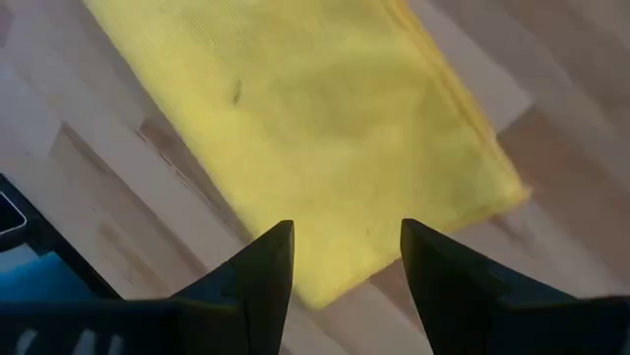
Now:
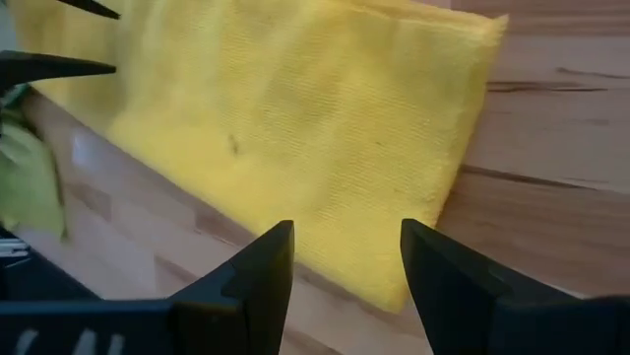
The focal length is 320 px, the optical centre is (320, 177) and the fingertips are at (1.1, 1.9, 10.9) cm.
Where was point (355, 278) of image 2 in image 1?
[303, 271]
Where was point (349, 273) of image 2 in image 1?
[302, 266]
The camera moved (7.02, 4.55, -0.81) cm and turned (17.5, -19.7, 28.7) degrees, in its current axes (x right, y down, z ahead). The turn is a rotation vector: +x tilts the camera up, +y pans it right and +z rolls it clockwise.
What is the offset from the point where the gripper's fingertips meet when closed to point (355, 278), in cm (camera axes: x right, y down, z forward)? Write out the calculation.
In image 1: (303, 271)
Lens distortion: small
With the camera's turn undone = (303, 271) rotated by (-17.5, 19.7, -28.7) degrees = (507, 365)
Disparity in x = 507 − 355 = 152 px
Pixels from centre = 507 − 320 = 187 px
Depth = (focal length × move right − pixels from centre × move ahead) / disparity = (320 × 7.02 − 187 × (-0.81)) / 152 = (2246.4 − (-151.47)) / 152 = 2397.87 / 152 = 15.8 cm
Right of the camera = (x − centre x) × depth / focal length = (355 − 320) × 15.8 / 320 = 1.7 cm
Down from the camera = (y − centre y) × depth / focal length = (278 − 177) × 15.8 / 320 = 5.0 cm
From the fingertips = (right, down, depth) − fingertips = (1.7, 5.0, 15.8) − (1.1, 1.9, 10.9) = (0.6, 3.1, 4.9) cm
Is that point where the fingertips would close? no
